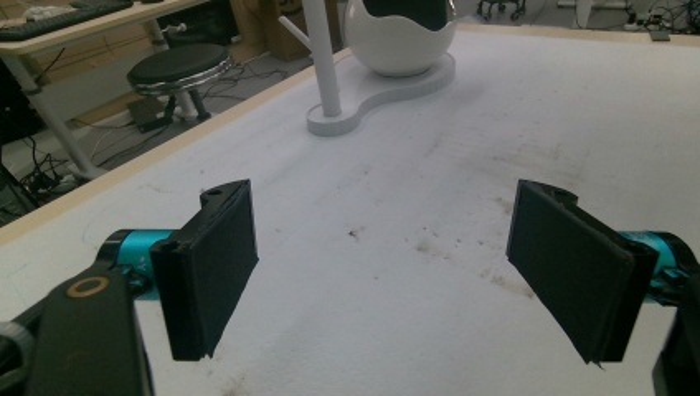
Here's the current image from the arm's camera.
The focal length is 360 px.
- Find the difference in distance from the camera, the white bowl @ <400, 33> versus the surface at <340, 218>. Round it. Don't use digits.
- Eleven centimetres
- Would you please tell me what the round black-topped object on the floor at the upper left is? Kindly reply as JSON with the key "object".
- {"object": "stool"}
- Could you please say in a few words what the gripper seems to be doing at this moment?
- Held open, gripping nothing
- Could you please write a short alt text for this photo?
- An open robot gripper faces a smudged white tabletop, with a rounded white container on a stand near the far side.
